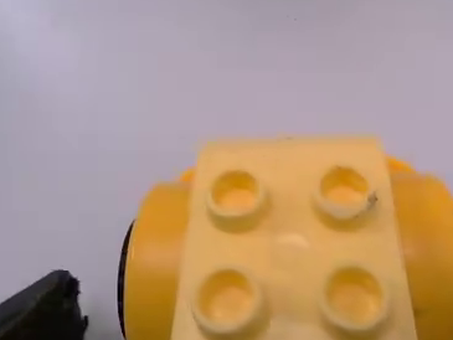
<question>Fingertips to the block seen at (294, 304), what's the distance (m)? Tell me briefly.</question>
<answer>0.031 meters in a straight line.</answer>
